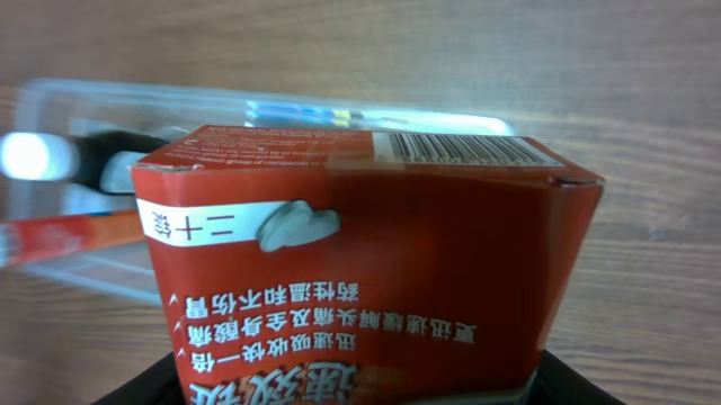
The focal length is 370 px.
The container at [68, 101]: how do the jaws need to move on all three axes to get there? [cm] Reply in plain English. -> Approximately 28.6 cm left, 1.2 cm up and 29.0 cm forward.
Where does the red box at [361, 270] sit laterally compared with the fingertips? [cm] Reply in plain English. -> Maybe 0.1 cm right.
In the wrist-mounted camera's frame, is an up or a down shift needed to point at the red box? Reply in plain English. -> The answer is up.
